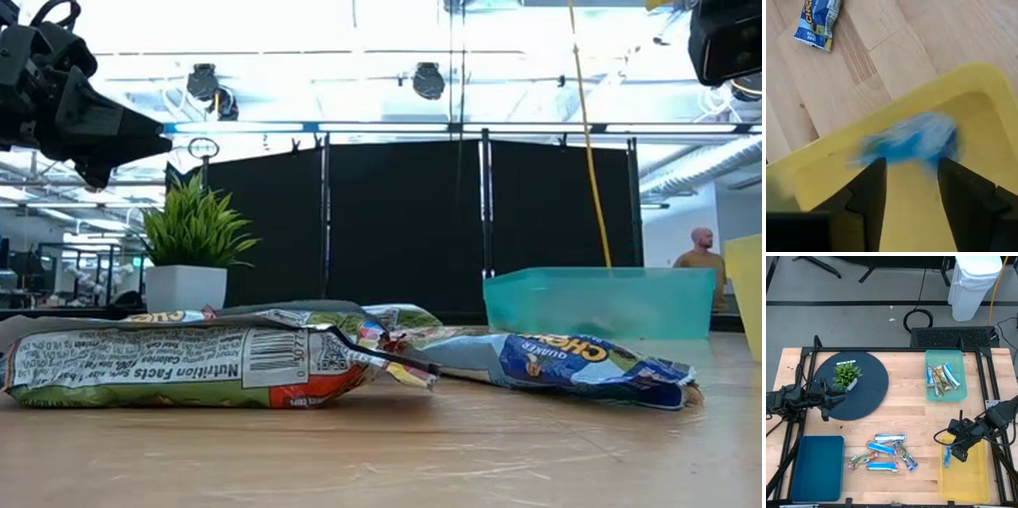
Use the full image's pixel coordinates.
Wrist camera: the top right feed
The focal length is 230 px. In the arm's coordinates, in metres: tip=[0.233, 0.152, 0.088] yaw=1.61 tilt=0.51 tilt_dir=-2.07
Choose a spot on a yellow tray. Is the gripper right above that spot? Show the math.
Yellow tray: at (1016, 151)
Where the gripper would land: (951, 138)
Gap right in the image ≈ 0.050 m
Gap up in the image ≈ -0.007 m
Image right, in the arm's axes = (cos(yaw), sin(yaw)) = (cos(1.61), sin(1.61)) = (-0.039, 0.999)
Image up, in the arm's axes = (-sin(yaw), cos(yaw)) = (-0.999, -0.039)
Move = gap right * image right + gap up * image up = 0.050 * (-0.039, 0.999) + (-0.007) * (-0.999, -0.039) = (0.005, 0.050) m
New position = tip + move = (0.233, 0.152) + (0.005, 0.050) = (0.238, 0.202) m
Distance to move = sqrt(0.005^2 + 0.050^2) = 0.050 m
Lined up (within 0.02 m)? 0.050 >= 0.02, so no
